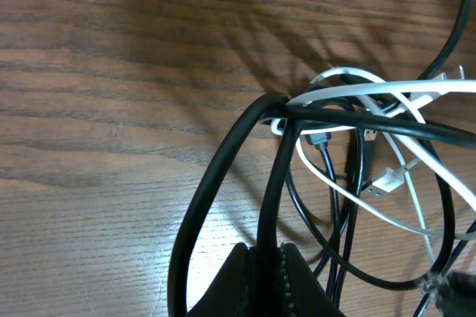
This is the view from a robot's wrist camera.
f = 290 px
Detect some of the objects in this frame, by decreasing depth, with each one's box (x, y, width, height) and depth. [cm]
1. black cable: [332, 129, 33, 178]; 18.6 cm
2. black cable: [319, 144, 22, 154]; 17.5 cm
3. black cable: [256, 119, 49, 184]; 8.2 cm

